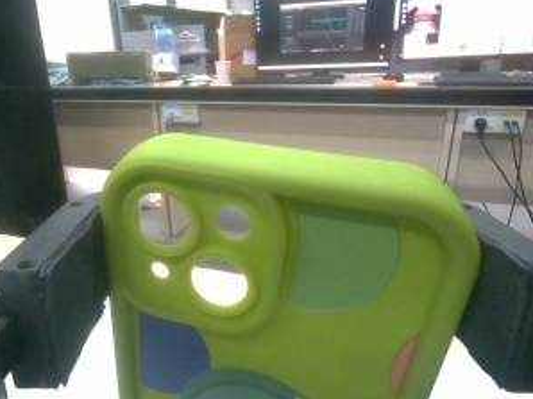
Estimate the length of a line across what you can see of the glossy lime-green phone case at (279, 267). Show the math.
Real size ≈ 7.7 cm
Endpoints: (109, 267), (476, 267)
Apparent size = 476 − 109 = 367 px
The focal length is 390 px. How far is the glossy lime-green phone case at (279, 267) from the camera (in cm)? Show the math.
Depth = focal length × real size / apparent size = 390 × 7.7 / 367 = 8.2 cm
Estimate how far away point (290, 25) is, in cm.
178.5
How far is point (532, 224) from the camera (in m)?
1.410
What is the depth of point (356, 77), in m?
1.764
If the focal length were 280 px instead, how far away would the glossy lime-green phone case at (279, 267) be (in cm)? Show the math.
Depth = focal length × real size / apparent size = 280 × 7.7 / 367 = 5.9 cm
